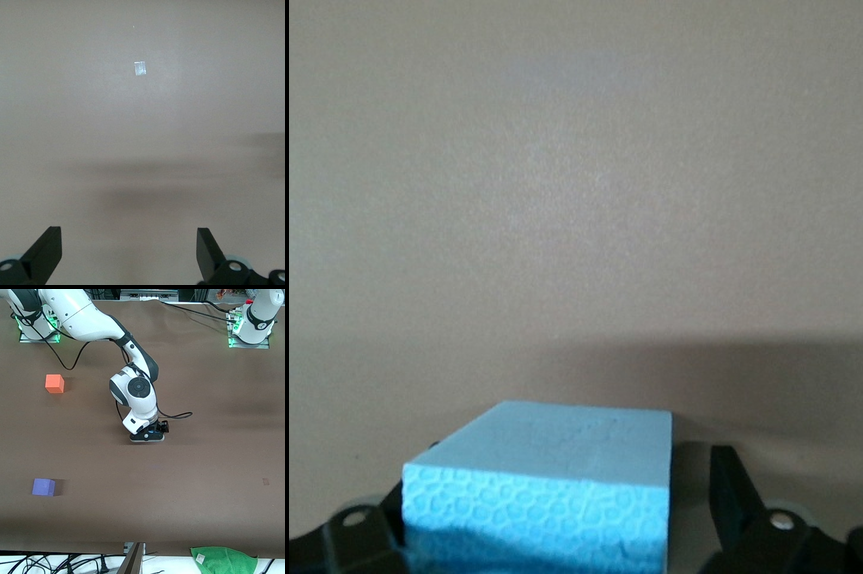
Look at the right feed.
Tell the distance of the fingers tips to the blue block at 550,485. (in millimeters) 67 mm
